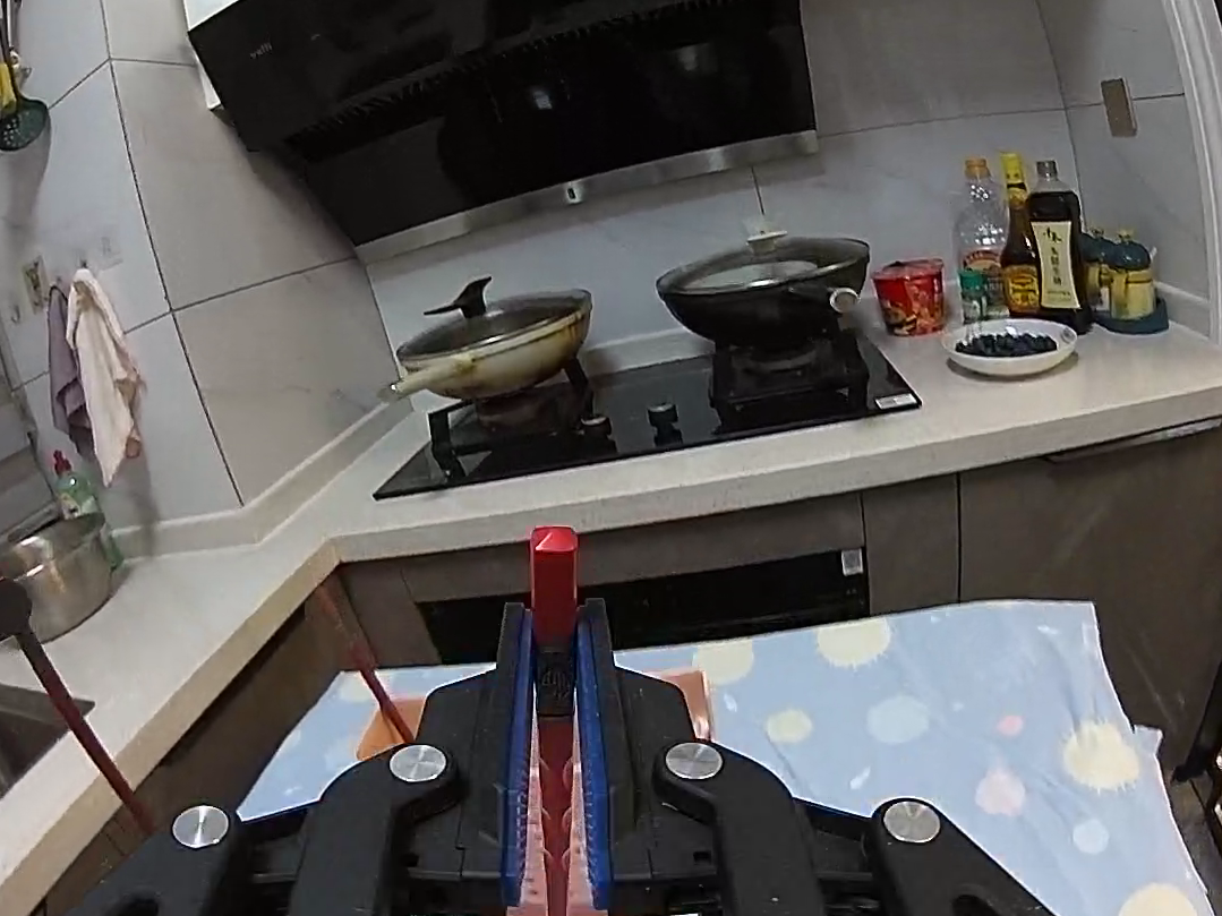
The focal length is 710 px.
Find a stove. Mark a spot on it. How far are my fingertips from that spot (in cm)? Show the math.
Where the fingertips would meet: pixel (563, 648), depth ≈ 12.9 cm
Stove: pixel (498, 430), depth ≈ 109.6 cm
Ahead = object depth - fingertip depth = 109.6 - 12.9 = 96.7 cm
Right of the fingertips ≈ -9.2 cm
Down from the fingertips ≈ -7.3 cm
Distance = sqrt(ahead^2 + right^2 + down^2) = sqrt(96.7^2 + (-9.2)^2 + (-7.3)^2) = 97.4 cm
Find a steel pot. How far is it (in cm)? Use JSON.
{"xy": [511, 343], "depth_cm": 99.3}
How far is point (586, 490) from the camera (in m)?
0.83
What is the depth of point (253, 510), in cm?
96.6
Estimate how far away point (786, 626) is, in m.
0.84
